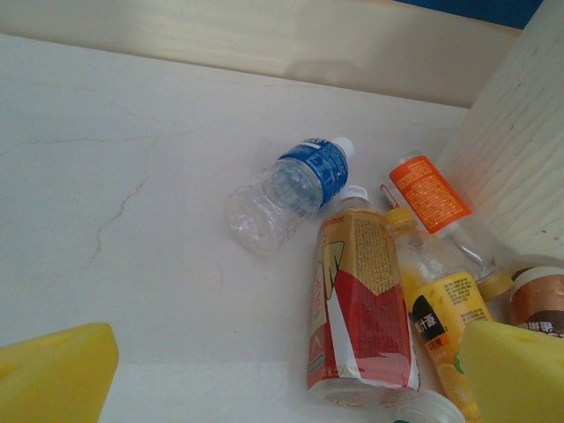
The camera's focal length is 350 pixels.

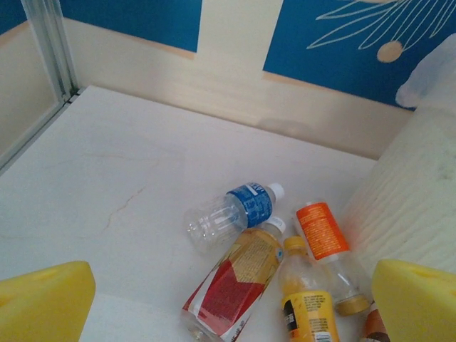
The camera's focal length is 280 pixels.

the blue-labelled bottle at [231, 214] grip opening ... 6 cm.
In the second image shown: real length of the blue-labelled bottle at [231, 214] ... 16 cm.
